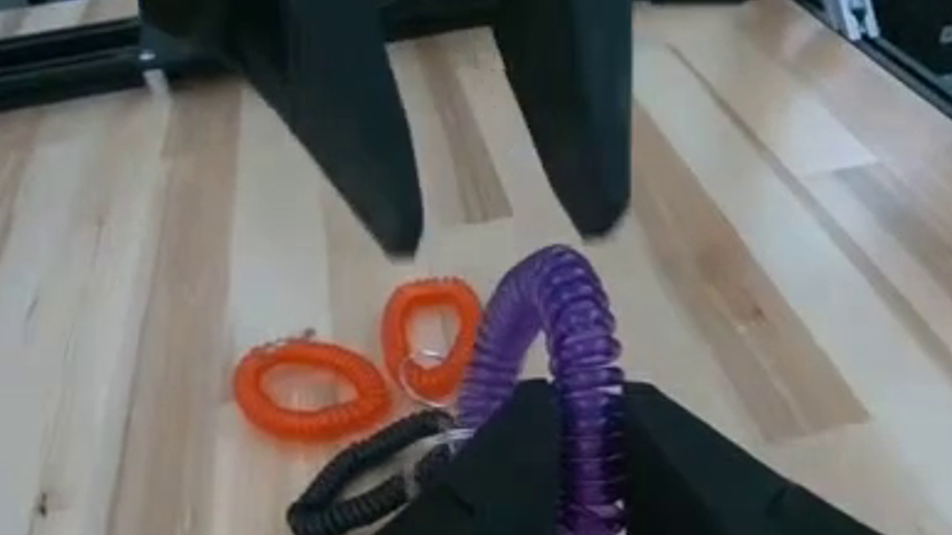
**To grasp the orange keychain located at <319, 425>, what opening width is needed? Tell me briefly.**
5.8 cm or so.

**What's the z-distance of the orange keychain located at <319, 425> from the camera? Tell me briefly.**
Depth: 28.8 cm.

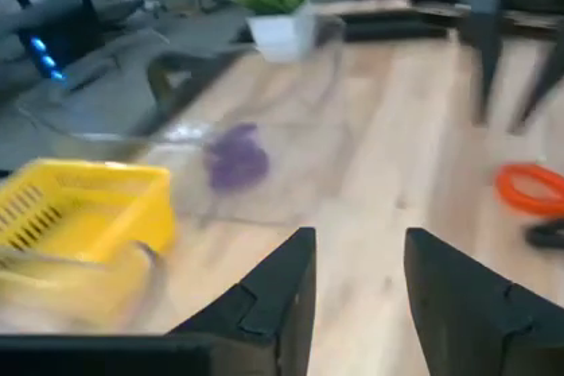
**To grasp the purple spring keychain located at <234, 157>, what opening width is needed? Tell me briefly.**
5.5 cm or so.

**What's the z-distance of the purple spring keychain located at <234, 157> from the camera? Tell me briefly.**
Depth: 41.5 cm.

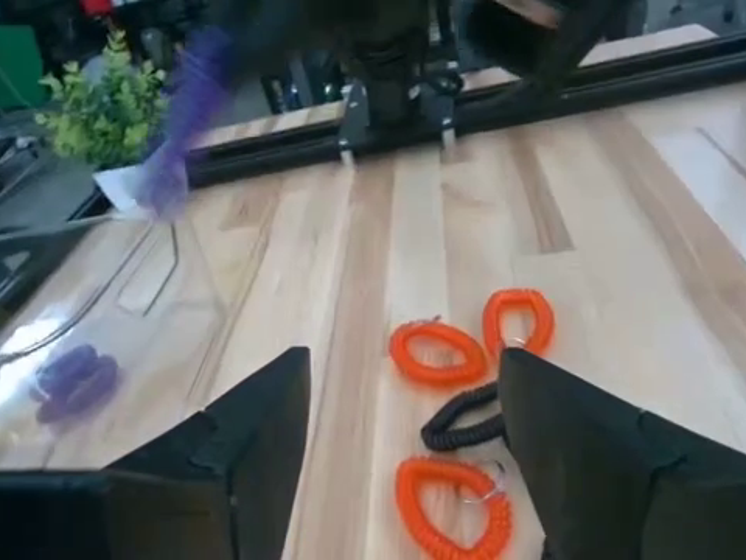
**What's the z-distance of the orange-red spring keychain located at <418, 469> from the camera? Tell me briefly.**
Depth: 24.7 cm.

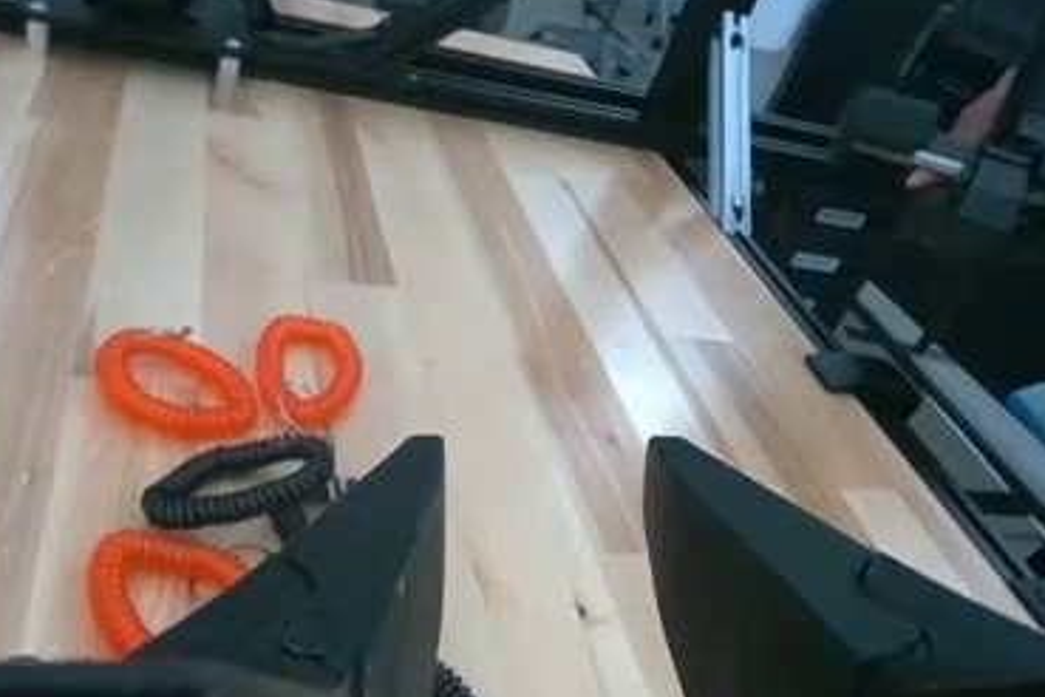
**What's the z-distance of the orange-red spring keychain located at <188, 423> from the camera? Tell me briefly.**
Depth: 31.8 cm.

